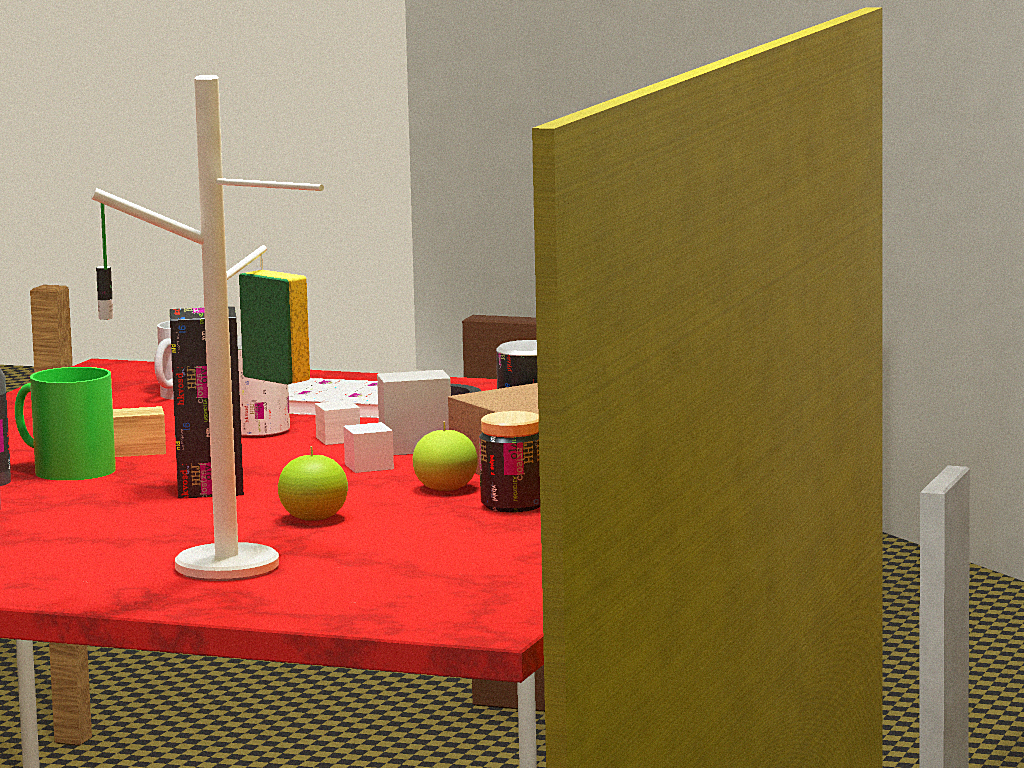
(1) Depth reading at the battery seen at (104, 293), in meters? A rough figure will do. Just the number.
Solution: 3.1
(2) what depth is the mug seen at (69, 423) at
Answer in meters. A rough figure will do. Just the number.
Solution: 3.5
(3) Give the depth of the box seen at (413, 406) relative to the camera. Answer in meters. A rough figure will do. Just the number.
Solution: 3.6
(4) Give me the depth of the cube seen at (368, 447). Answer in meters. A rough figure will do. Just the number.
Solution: 3.6
